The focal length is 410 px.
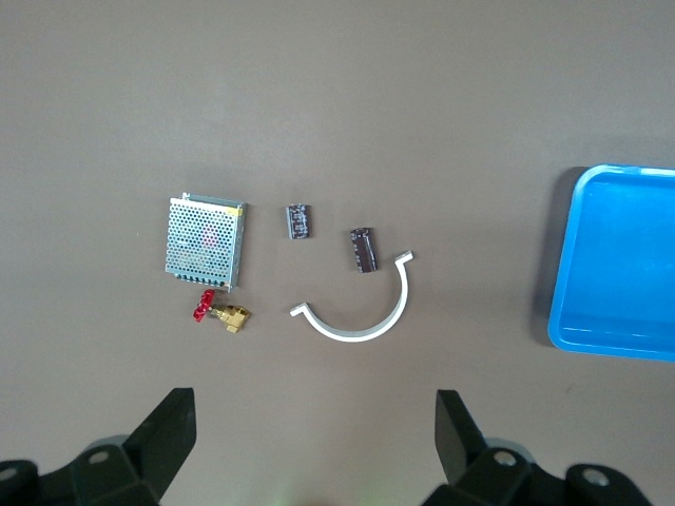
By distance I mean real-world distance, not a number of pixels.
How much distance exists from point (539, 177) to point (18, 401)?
911 mm

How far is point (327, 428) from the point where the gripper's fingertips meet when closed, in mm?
545

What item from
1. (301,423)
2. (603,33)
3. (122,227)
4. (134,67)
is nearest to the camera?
(603,33)

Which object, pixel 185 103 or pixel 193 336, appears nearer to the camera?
pixel 185 103

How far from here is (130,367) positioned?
2.189ft

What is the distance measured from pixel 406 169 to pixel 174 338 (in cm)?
44.7

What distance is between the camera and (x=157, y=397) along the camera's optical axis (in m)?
0.674

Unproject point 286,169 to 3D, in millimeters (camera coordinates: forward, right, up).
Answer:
(592, -79, 128)

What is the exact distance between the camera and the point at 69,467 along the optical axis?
0.350ft

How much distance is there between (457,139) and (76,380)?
2.352 feet

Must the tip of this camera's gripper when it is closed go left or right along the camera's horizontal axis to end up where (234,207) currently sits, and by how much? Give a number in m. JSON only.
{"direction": "left", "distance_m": 0.139}

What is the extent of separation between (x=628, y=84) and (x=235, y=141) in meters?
0.541

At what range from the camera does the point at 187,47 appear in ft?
1.868

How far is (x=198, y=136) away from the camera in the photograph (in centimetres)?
59.1

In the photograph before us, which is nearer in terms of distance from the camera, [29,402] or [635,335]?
[635,335]

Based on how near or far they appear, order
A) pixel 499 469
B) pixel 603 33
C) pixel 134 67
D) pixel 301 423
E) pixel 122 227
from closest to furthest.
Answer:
pixel 499 469 → pixel 603 33 → pixel 134 67 → pixel 122 227 → pixel 301 423

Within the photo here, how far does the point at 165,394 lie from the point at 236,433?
0.443 ft

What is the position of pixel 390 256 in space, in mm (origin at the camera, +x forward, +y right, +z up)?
(605, 74, 1)

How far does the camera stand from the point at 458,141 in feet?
1.867

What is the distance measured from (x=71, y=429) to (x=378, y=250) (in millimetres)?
609

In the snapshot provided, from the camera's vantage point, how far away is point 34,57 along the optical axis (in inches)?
23.04

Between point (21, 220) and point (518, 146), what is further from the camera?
point (21, 220)

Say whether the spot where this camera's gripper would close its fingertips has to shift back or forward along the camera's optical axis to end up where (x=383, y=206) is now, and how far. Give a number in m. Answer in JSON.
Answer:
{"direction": "forward", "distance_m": 0.428}

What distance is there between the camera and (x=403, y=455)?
0.664 meters

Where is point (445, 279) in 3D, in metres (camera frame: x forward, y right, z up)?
(0.606, 0.155, -0.033)

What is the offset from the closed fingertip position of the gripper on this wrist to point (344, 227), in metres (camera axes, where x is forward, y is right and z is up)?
(0.438, 0.015, 0.107)

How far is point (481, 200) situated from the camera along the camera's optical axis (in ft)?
1.908
